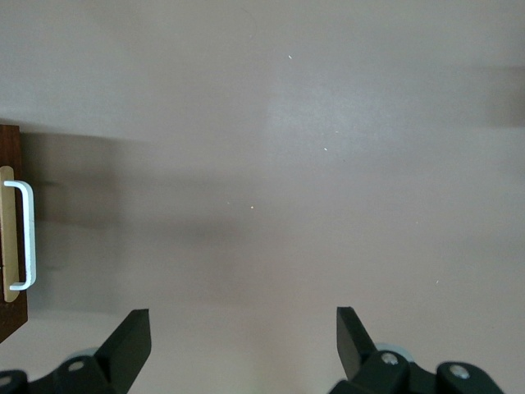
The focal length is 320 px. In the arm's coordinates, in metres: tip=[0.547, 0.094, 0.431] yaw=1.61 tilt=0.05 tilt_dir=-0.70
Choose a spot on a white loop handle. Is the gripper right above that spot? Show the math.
White loop handle: pixel (28, 204)
Where the gripper would land: (265, 193)
Offset right in the picture ~ -0.342 m
Offset up in the picture ~ 0.006 m (measured parallel to the ground, though from here the point appears below the landing spot)
Picture right, in the arm's axes = (cos(yaw), sin(yaw)) = (cos(1.61), sin(1.61)) = (-0.039, 0.999)
Picture up, in the arm's axes = (-sin(yaw), cos(yaw)) = (-0.999, -0.039)
Move = offset right * picture right + offset up * picture up = -0.342 * (-0.039, 0.999) + 0.006 * (-0.999, -0.039) = (0.007, -0.342) m
Target = tip + move = (0.547, 0.094) + (0.007, -0.342) = (0.554, -0.248) m
Length of the move = sqrt(0.007**2 + (-0.342)**2) = 0.342 m
Lined up (within 0.02 m)? 0.342 >= 0.02, so no
